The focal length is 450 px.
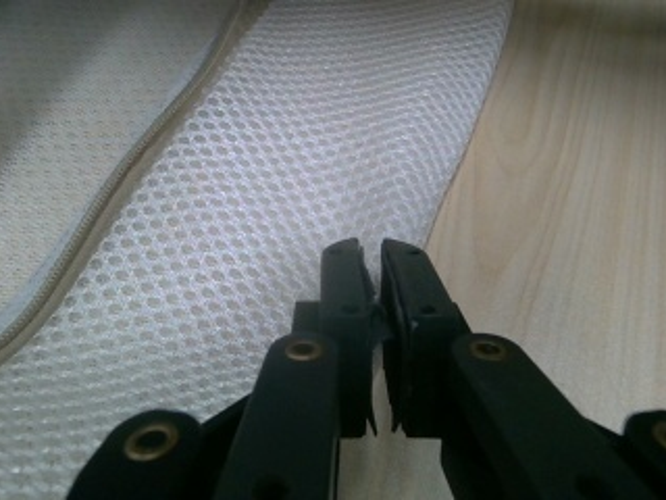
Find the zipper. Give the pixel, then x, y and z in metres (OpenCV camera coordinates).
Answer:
[94,223], at (-0.062, -0.007, 0.117)

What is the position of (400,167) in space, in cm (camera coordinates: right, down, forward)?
(2.1, -2.5, 14.0)

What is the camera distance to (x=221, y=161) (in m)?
0.13

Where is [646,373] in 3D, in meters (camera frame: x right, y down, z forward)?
(0.086, 0.034, 0.124)

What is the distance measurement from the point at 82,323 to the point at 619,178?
171 millimetres

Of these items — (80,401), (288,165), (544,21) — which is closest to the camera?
(80,401)

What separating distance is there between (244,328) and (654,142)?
6.33 inches

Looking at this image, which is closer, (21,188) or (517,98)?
(21,188)

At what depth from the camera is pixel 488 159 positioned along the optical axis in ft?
0.49

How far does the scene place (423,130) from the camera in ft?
0.48

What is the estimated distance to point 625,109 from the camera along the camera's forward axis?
17.1 cm

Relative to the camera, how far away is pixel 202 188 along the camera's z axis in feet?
0.41

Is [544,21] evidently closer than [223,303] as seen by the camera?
No

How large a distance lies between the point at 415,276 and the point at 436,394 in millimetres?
22

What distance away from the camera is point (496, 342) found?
0.236ft

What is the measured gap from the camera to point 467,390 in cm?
6.4

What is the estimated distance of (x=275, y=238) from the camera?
12.4cm

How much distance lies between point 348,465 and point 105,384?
60mm
